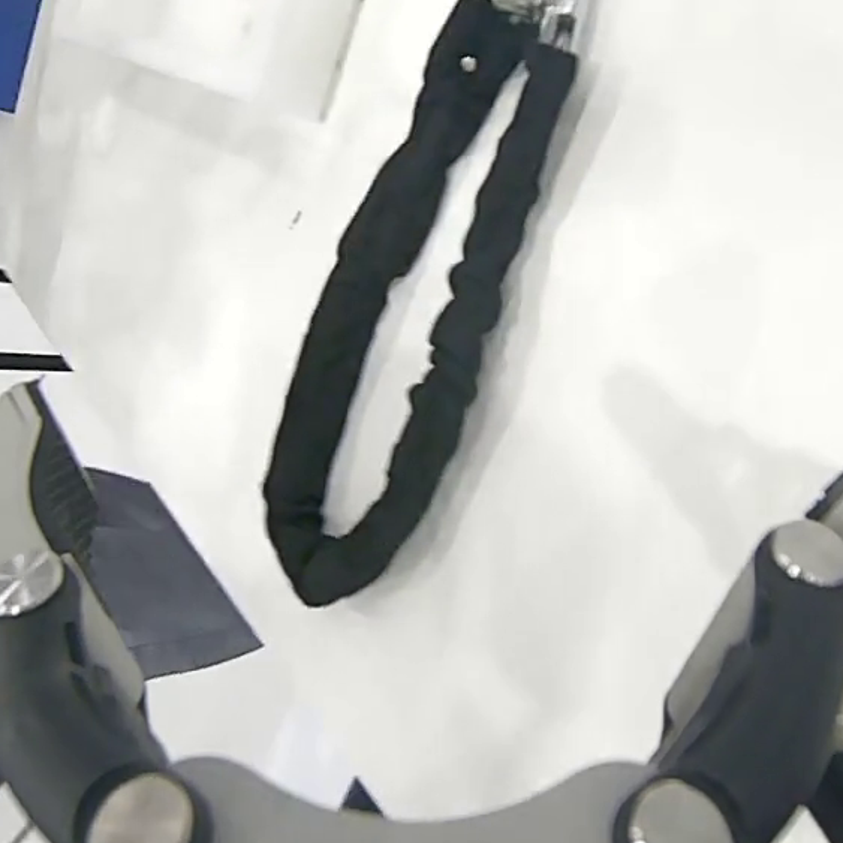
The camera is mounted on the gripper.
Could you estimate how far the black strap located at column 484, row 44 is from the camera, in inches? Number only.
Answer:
11.1
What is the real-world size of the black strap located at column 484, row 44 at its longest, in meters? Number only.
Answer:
0.263
